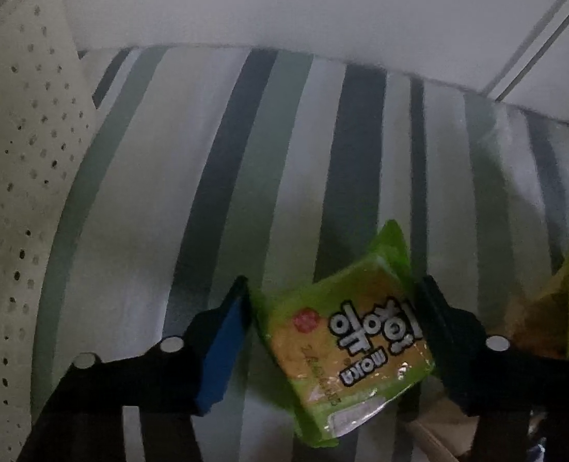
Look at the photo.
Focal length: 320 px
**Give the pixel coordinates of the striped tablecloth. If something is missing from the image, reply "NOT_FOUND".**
(233, 173)

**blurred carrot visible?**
No.

